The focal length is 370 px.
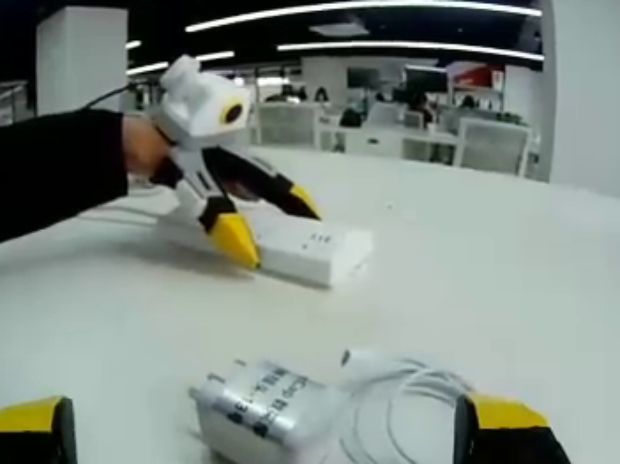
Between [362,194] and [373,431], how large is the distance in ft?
1.55

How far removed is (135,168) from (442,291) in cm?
31.2

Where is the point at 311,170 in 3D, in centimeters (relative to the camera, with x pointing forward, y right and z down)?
(80.0, 0.5, -13.3)

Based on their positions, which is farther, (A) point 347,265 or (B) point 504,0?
(B) point 504,0

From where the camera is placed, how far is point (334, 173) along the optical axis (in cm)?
76.8

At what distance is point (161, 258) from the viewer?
352 millimetres

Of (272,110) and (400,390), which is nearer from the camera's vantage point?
(400,390)

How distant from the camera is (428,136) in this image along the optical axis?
233.5 cm

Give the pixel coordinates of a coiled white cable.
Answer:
(405,424)

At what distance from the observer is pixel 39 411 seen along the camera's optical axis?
0.07m

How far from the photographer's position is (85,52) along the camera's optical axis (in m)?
3.89

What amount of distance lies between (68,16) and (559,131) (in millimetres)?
5536

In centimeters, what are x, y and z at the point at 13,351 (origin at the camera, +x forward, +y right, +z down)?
(16.7, -18.0, 7.5)

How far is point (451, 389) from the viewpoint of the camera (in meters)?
0.18

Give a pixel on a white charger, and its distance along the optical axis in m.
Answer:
(264, 424), 0.111 m

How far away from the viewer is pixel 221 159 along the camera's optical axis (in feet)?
1.27

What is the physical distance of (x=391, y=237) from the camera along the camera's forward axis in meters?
0.41

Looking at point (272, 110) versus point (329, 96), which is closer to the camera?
point (272, 110)

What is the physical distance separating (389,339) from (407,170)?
0.67 m
